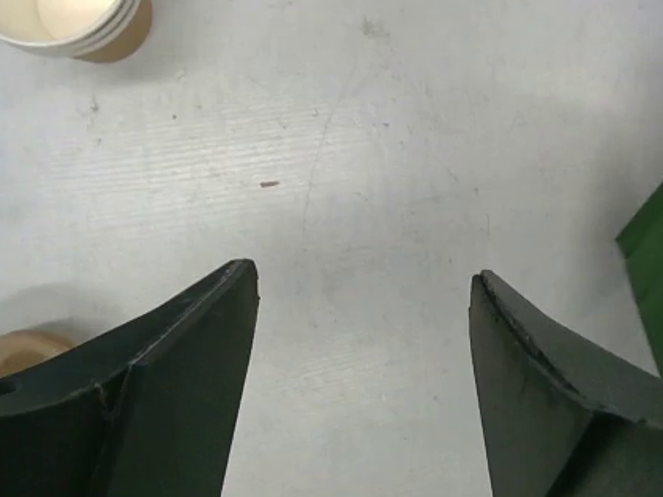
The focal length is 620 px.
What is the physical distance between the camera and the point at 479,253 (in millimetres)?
443

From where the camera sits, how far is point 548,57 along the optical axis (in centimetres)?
43.2

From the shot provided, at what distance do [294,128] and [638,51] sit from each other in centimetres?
26.2

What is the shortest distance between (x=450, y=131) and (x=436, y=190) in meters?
0.043

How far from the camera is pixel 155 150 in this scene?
1.384ft

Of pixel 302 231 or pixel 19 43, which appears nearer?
pixel 19 43

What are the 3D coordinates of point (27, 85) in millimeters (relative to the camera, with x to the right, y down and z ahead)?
(-197, -106, 412)

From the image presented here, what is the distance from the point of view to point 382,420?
450 mm

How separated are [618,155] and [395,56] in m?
0.182

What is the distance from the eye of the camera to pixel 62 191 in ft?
1.380

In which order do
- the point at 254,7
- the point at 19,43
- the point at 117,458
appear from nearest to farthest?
the point at 117,458, the point at 19,43, the point at 254,7

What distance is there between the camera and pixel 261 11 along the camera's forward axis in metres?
0.417

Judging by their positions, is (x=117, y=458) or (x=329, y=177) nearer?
(x=117, y=458)

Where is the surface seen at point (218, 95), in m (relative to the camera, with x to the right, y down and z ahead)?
(-0.076, -0.104, 0.421)

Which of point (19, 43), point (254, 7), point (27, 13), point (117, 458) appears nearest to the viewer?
point (117, 458)

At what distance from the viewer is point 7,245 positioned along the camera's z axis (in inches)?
16.60

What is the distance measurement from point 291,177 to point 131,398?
0.354 metres

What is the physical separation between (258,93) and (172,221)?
0.340 ft

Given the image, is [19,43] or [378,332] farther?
[378,332]

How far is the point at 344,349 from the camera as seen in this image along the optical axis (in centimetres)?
44.3

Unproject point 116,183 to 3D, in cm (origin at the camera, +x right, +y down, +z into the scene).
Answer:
(-14.2, -4.3, 42.2)

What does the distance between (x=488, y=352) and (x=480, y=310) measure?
0.013m

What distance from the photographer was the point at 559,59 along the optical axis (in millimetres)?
433
